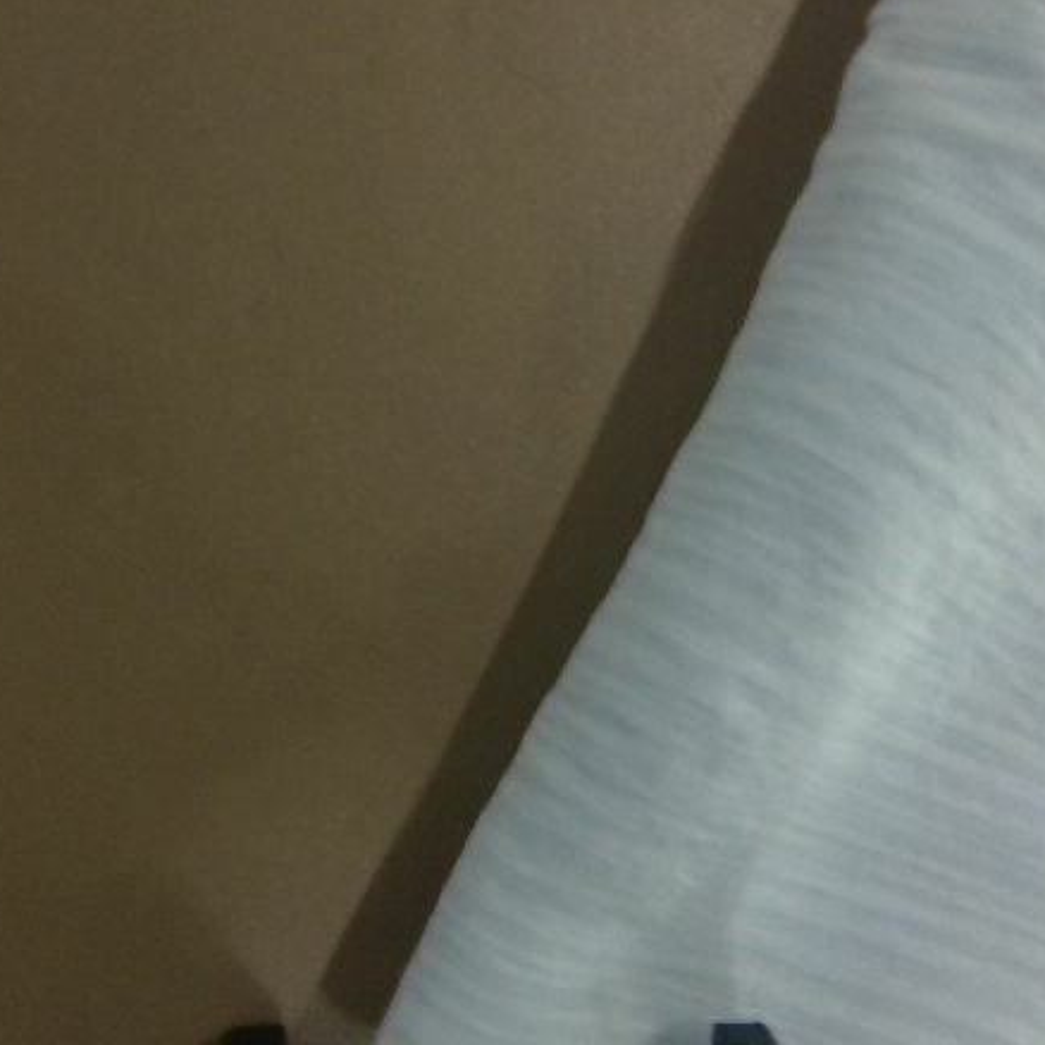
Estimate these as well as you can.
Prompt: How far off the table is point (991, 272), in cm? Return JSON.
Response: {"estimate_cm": 2.1}

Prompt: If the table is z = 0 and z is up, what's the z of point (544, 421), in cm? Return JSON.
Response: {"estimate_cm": 0.0}

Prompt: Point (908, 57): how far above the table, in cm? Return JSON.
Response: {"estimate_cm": 1.6}

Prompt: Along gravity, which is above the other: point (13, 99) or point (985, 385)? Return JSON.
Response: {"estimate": "point (985, 385)"}

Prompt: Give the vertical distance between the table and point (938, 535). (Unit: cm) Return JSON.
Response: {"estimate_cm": 1.7}

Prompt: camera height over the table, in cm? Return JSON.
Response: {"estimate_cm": 14.4}

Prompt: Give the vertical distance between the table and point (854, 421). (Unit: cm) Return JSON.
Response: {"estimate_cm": 1.9}

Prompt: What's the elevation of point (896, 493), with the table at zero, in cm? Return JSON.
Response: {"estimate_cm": 1.9}

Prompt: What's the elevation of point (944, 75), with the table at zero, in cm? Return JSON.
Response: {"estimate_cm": 1.9}

